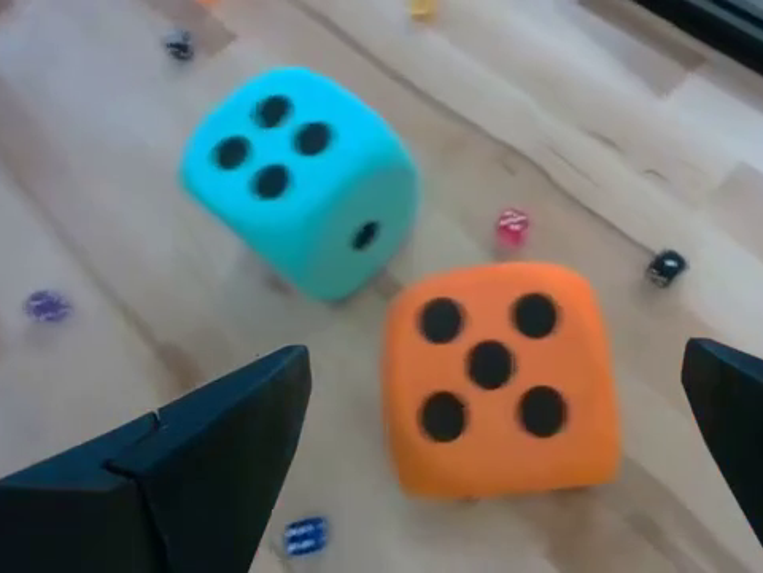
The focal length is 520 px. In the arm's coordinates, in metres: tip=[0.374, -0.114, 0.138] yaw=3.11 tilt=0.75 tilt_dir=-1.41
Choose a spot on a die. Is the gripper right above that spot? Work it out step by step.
Die: at (495, 379)
Going straight down, the gripper lands at: (526, 414)
Offset right in the picture ~ -0.009 m
Offset up in the picture ~ 0.012 m
Picture right, in the arm's axes = (cos(yaw), sin(yaw)) = (cos(3.11), sin(3.11)) = (-1.000, 0.032)
Picture up, in the arm's axes = (-sin(yaw), cos(yaw)) = (-0.032, -1.000)
Move = offset right * picture right + offset up * picture up = -0.009 * (-1.000, 0.032) + 0.012 * (-0.032, -1.000) = (0.009, -0.012) m
Goal = tip + move = (0.374, -0.114) + (0.009, -0.012) = (0.383, -0.126) m
Length of the move = sqrt(0.009**2 + (-0.012)**2) = 0.015 m
Lined up (within 0.02 m)? 0.015 < 0.02, so yes
